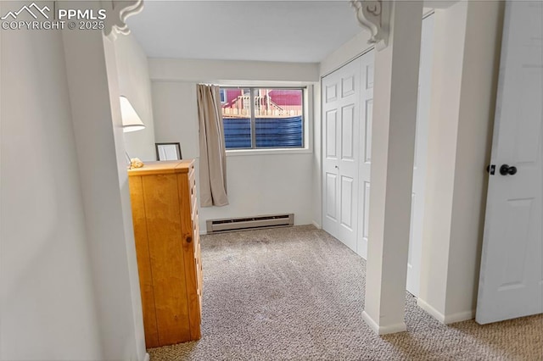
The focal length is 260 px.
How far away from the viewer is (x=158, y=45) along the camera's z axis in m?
2.60

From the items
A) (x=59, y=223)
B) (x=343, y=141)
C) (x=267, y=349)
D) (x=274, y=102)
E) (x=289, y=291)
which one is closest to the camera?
(x=59, y=223)

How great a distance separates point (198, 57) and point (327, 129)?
1.75 metres

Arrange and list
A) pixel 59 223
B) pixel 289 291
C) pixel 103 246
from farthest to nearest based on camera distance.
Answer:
1. pixel 289 291
2. pixel 103 246
3. pixel 59 223

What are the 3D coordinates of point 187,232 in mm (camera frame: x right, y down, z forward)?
(-489, 302, 1517)

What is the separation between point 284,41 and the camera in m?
2.58

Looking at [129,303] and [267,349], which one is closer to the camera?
[129,303]

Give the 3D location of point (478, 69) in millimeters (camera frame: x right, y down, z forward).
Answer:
(1207, -647, 1530)

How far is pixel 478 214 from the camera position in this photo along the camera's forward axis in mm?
1671

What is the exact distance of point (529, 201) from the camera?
1.63m

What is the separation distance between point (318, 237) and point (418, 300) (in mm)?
1461

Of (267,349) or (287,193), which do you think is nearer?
(267,349)

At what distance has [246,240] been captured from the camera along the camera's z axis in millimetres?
3258

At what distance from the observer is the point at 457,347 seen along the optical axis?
1520mm

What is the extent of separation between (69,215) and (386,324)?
1.81 meters

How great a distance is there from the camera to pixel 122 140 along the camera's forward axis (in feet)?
4.27

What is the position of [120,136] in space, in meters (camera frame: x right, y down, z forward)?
(-0.73, -0.21, 1.27)

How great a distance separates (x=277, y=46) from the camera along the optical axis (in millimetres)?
2697

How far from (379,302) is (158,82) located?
3.18 meters

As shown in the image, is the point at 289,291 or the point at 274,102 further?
the point at 274,102

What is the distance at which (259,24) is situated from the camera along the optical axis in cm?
218

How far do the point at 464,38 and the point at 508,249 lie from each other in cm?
132

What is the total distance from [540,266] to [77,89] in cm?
283
